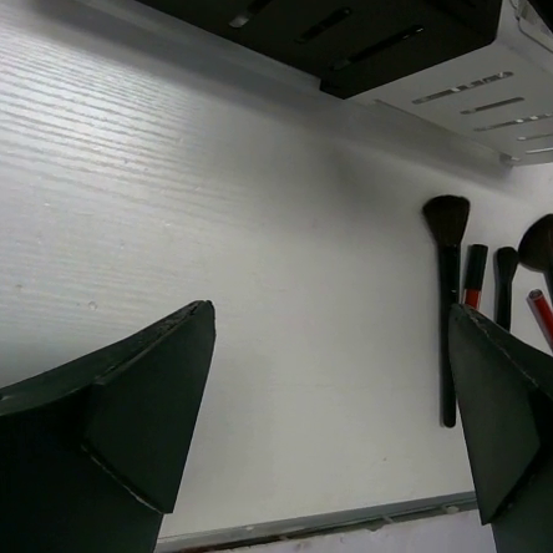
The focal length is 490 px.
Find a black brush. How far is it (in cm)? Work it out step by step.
Position in the image: (446, 213)
Edge pixels: (445, 196), (445, 426)
Span in the image = 426 - 196 = 230 px
Physical span ≈ 19.0 cm
Depth = focal length × physical span / span in the image = 490 × 19.0 / 230 = 40.5 cm
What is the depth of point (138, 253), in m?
0.269
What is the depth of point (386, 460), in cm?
38.0
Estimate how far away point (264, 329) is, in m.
0.315
